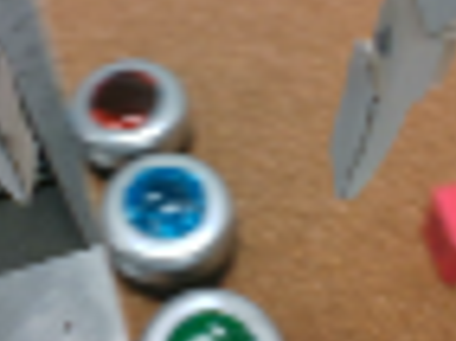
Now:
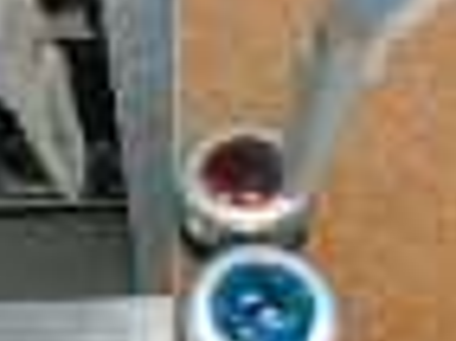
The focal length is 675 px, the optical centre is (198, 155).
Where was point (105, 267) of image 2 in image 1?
[49, 238]
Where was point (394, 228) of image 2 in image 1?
[262, 114]
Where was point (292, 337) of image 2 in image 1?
[192, 217]
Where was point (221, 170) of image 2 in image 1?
[106, 105]
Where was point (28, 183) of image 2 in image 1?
out of view
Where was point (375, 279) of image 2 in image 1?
[255, 158]
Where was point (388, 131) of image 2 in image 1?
[241, 36]
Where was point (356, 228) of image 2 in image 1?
[232, 123]
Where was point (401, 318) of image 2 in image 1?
[281, 182]
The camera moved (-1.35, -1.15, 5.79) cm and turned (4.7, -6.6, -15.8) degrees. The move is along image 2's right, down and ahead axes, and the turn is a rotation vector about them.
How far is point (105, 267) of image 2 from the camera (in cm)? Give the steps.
In image 1: (49, 238)
Lens distortion: small
With the camera's turn undone = (49, 238) rotated by (-4.7, 6.6, 15.8) degrees = (103, 259)
Shift in y = 259 - 267 = -8 px, too small to triangulate
Depth ~ 178.1 cm
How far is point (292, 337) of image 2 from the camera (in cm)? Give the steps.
In image 1: (192, 217)
Lens distortion: small
With the camera's turn undone = (192, 217) rotated by (-4.7, 6.6, 15.8) degrees = (245, 280)
Shift in y = 280 - 337 = -57 px
Pixels from centre = 280 - 155 = 125 px
Depth = (focal length * move down - pixels from centre * move ahead) / shift = (675 * (-1.15) - 125 * 5.79) / (-57) = (-776.25 - 723.75) / (-57) = -1500 / (-57) = 26.3 cm
